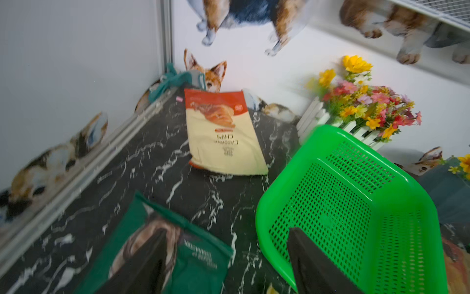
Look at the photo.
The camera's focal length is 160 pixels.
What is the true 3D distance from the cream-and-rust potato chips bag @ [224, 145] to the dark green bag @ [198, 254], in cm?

That's roughly 23 cm.

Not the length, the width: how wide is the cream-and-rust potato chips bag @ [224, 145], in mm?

Around 188 mm, I'd say.

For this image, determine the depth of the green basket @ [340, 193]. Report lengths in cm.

42 cm from the camera.

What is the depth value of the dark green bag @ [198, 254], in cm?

Roughly 26 cm.

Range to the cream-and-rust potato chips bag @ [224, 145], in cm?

Roughly 42 cm from the viewpoint.

